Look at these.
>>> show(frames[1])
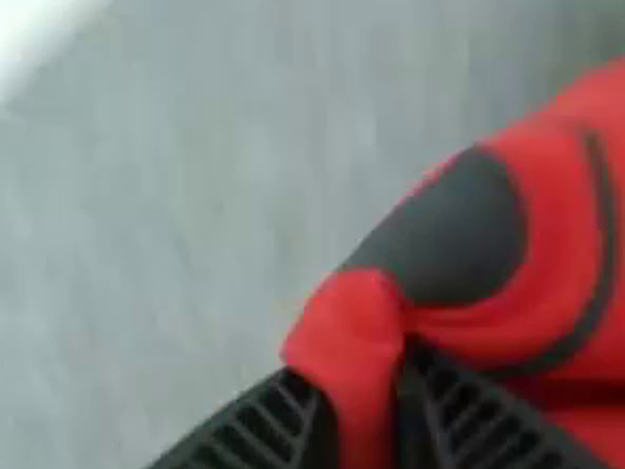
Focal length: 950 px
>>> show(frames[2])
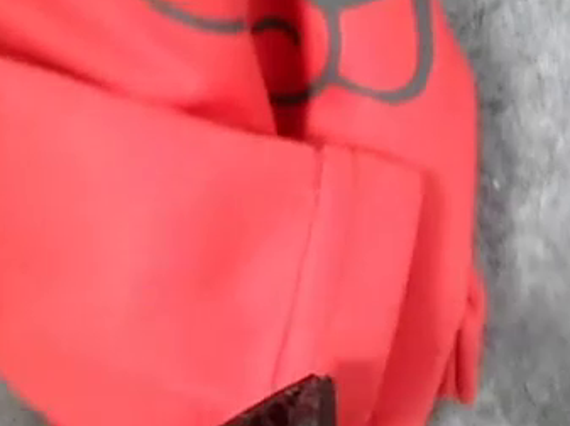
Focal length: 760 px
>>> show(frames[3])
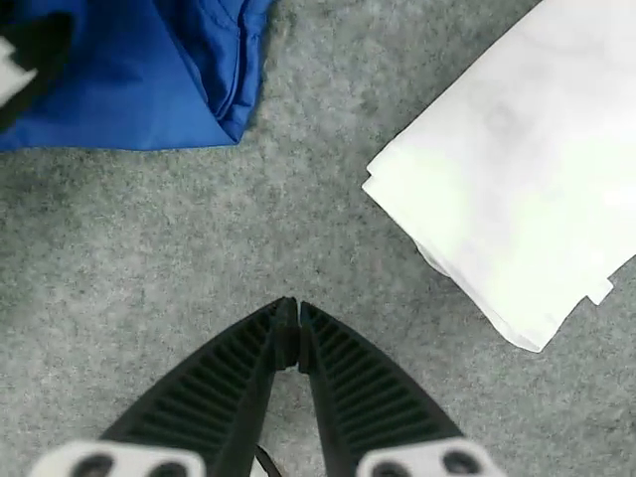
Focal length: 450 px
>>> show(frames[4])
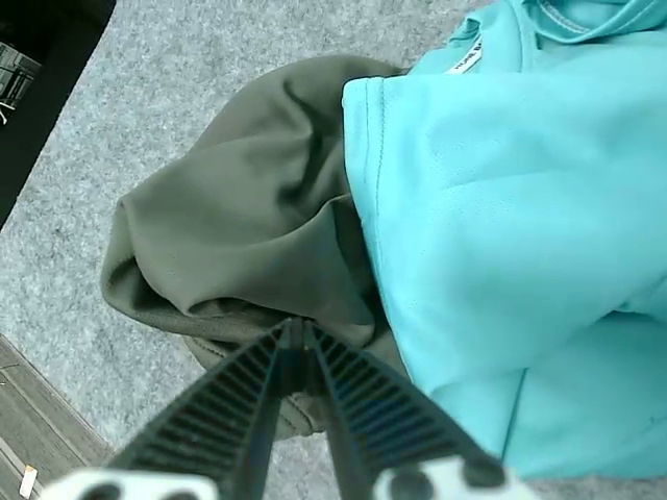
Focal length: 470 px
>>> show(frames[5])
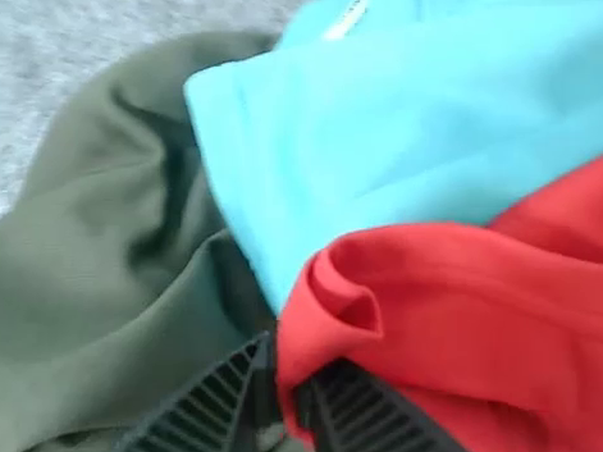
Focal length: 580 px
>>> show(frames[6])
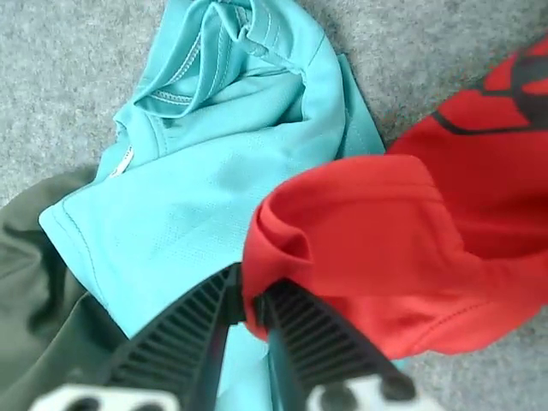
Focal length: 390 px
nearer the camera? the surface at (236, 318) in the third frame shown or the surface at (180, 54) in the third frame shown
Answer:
The surface at (180, 54) in the third frame shown.
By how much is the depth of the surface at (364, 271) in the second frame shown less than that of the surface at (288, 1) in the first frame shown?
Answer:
272 mm.
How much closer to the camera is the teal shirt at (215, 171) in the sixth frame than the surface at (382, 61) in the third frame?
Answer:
44 mm.
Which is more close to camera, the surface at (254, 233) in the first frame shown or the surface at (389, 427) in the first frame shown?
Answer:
The surface at (389, 427) in the first frame shown.
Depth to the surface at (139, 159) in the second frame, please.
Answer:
145 mm.
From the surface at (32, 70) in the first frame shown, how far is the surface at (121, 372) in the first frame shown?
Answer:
157 mm.
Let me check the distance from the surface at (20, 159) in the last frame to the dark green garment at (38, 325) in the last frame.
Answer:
120 mm.
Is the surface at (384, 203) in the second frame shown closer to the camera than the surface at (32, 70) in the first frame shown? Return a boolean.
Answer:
True
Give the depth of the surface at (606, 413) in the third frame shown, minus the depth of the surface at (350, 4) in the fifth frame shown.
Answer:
96 mm.
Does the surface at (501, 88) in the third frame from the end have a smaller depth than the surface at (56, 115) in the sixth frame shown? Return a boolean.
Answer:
True
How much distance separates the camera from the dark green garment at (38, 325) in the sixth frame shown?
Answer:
207 mm.
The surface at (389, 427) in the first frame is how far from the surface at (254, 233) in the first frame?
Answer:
261 mm.
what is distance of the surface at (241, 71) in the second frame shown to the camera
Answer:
144 mm.
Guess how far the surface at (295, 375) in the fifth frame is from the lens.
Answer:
119 mm.
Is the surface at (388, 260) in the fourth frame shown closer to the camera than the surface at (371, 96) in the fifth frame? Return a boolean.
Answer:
False
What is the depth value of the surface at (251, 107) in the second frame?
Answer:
146 mm.
